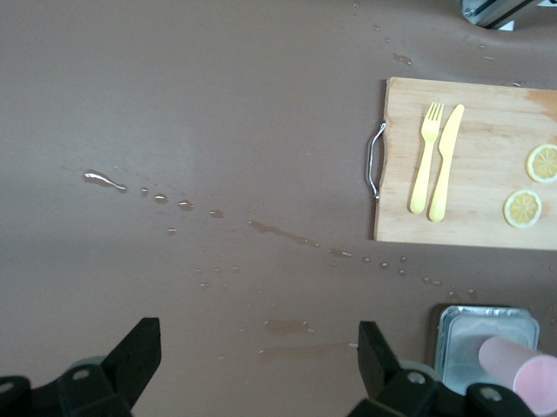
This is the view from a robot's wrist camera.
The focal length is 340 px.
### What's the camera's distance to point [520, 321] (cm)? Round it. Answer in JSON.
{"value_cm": 50}

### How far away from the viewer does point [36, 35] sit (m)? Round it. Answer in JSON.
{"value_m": 0.46}

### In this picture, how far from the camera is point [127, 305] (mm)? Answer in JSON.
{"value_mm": 503}

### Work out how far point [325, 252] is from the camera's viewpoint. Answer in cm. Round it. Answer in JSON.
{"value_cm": 51}

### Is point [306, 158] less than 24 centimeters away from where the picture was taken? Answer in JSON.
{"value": false}

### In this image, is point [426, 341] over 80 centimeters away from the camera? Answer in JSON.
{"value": false}

